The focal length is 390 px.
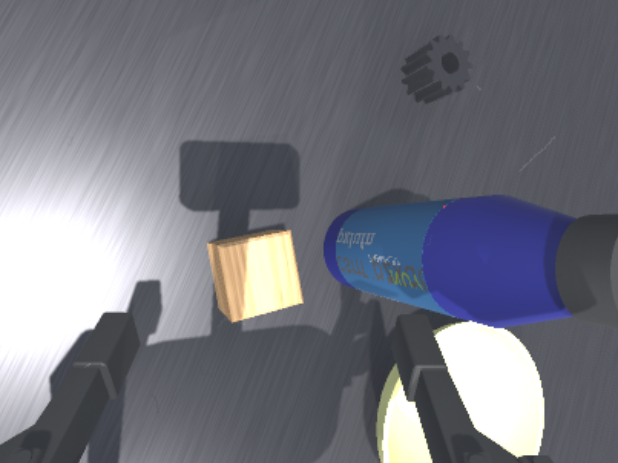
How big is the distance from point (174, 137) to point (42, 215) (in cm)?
6.7

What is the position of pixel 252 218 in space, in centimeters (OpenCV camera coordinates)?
(-3.0, -0.7, 20.1)

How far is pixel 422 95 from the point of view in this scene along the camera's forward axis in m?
0.236

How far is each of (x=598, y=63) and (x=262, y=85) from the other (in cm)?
28.1

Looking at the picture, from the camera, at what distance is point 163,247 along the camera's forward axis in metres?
0.184

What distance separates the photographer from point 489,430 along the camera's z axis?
0.250m

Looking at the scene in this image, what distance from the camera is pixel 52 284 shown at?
166 millimetres

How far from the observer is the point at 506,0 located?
274 millimetres

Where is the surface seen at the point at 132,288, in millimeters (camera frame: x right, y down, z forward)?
(-83, 27, 179)

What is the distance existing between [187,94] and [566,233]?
0.548ft

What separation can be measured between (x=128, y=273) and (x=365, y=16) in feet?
0.643

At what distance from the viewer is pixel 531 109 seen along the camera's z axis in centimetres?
28.3

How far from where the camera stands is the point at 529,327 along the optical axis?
28.2 centimetres

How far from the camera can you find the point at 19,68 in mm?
159

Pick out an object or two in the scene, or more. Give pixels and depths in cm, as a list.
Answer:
- cube [255,273]: 16.8 cm
- bottle [512,262]: 11.6 cm
- bowl [488,397]: 25.3 cm
- gear [430,71]: 22.0 cm
